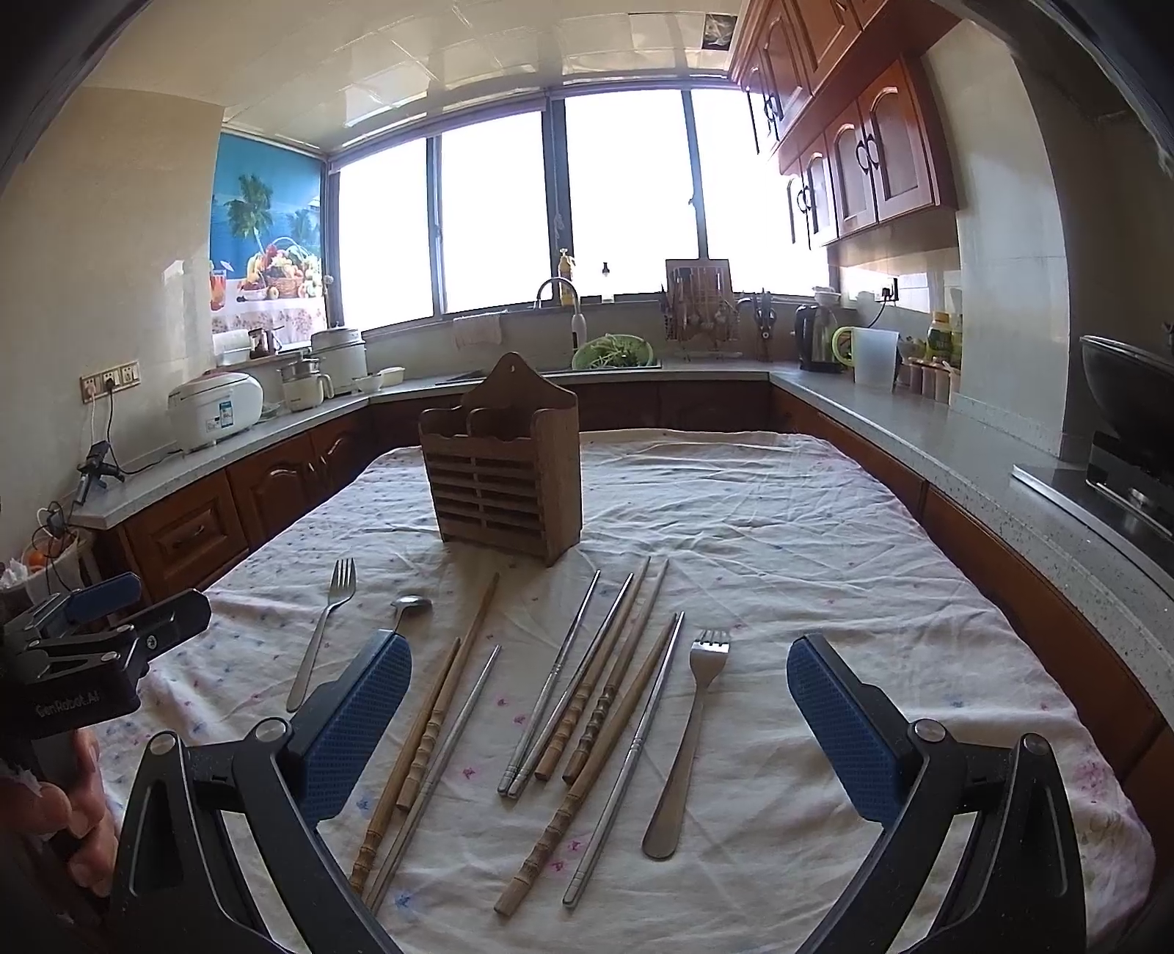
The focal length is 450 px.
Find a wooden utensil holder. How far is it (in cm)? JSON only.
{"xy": [507, 478], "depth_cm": 39.0}
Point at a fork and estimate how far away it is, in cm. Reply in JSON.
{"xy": [308, 664], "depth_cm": 27.2}
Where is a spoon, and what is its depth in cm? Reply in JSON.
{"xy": [412, 606], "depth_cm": 34.2}
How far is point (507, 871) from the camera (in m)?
0.146
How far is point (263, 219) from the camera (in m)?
1.383
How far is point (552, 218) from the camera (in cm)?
184.5
